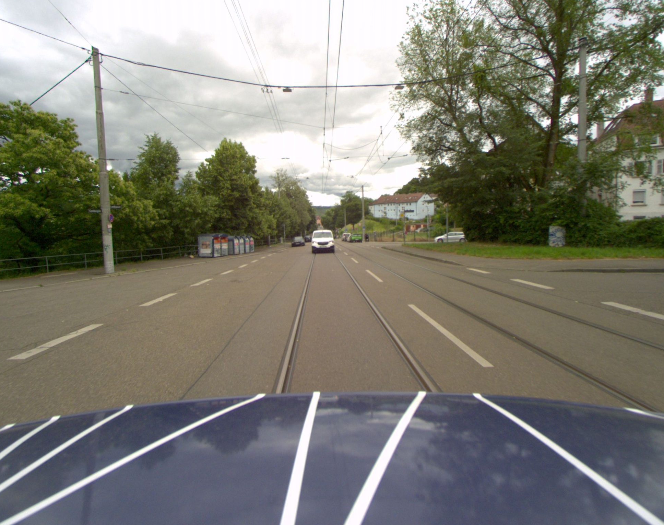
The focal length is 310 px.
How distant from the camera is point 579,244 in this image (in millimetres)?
16771

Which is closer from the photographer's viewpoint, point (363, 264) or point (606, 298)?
point (606, 298)

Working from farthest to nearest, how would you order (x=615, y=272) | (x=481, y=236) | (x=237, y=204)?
1. (x=237, y=204)
2. (x=481, y=236)
3. (x=615, y=272)

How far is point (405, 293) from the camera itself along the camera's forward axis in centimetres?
857

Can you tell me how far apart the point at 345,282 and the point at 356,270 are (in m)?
3.34

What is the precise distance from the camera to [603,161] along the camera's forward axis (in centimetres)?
1479

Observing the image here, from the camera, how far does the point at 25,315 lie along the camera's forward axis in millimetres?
7382

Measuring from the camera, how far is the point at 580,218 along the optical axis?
1650 cm

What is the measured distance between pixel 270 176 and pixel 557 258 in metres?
64.9

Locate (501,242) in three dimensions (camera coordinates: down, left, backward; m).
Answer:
(-1.40, -11.12, -21.21)

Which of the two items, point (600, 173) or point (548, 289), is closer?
point (548, 289)

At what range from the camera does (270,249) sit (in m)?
35.0

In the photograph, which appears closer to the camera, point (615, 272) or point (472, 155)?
point (615, 272)

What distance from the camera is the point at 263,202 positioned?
3927cm

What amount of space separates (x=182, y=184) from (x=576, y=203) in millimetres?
25535

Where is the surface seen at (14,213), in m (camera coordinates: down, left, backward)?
(-2.14, 14.02, -12.90)

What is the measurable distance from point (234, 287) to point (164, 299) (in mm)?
2224

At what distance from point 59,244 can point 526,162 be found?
3180 cm

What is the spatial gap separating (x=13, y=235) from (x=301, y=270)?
56.0 ft

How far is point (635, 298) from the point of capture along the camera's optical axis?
24.0ft

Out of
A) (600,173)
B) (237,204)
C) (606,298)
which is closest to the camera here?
(606,298)

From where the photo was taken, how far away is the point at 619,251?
13536mm

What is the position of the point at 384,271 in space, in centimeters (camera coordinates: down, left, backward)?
(34, -210, -1314)
